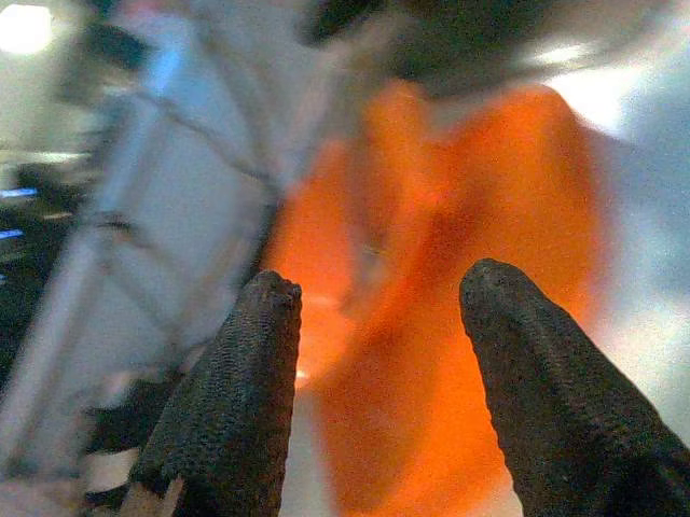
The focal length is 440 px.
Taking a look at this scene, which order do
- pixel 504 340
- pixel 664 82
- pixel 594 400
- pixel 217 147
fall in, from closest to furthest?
pixel 594 400, pixel 504 340, pixel 664 82, pixel 217 147

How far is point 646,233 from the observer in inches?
6.40

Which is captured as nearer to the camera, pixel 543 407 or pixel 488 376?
pixel 543 407

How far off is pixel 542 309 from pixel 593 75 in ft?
0.654

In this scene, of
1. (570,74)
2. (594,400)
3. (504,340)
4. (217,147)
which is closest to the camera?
(594,400)

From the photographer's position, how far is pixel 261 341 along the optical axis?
0.073 meters

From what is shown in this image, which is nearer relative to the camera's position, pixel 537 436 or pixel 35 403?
pixel 537 436

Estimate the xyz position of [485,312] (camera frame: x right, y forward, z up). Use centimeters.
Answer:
(2.8, 9.0, -1.1)

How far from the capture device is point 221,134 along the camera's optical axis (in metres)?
0.554

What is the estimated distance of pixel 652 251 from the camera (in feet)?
0.518

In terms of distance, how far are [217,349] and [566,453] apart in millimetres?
56

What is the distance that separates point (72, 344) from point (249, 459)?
0.633m

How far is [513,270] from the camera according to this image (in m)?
0.094

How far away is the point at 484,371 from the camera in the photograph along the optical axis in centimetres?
9.3

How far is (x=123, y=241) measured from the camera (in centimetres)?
55.5

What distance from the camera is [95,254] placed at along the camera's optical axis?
0.546 metres

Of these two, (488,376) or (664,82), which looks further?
(664,82)

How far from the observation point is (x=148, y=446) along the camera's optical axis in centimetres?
6.1

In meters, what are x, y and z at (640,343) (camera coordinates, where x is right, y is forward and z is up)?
(0.100, 0.148, -0.029)

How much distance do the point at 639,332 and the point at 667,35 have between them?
14.2cm

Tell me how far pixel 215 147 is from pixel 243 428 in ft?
1.794

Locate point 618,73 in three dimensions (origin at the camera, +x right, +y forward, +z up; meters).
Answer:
(0.129, 0.209, 0.090)
